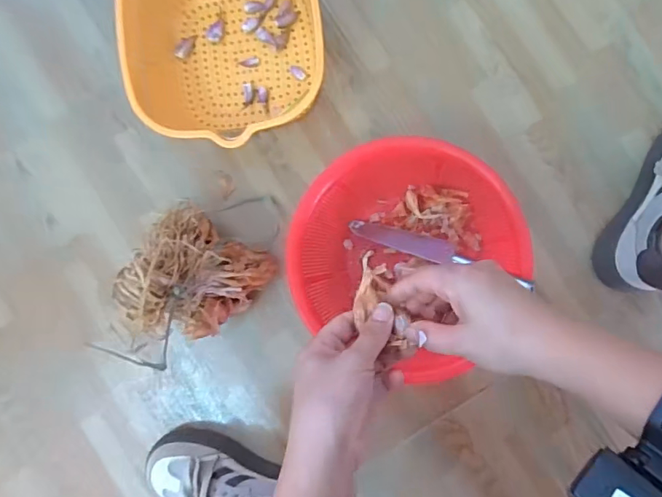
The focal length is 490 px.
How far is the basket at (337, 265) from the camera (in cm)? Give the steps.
Opposite edges: (285, 259), (533, 259)
True size ≈ 29.1 cm
Size in the image = 533 - 285 = 248 px
Depth = focal length * true size / size in the image = 490 * 29.1 / 248 = 57.5 cm
